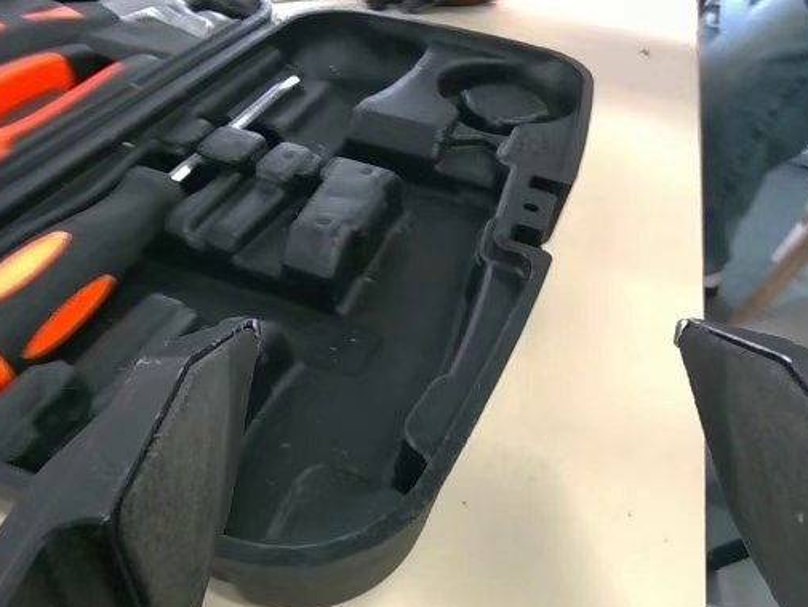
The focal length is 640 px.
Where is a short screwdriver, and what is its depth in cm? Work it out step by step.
Location: (28, 308)
Endpoints: (37, 237), (94, 313)
Apparent size = √((94 − 37)² + (313 − 237)²) = 95 px
Actual size ≈ 2.4 cm
Depth = focal length × actual size ÷ apparent size = 640 × 2.4 ÷ 95 = 16.2 cm
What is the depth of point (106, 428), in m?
0.067
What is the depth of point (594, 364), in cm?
17.3
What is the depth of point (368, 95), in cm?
27.3
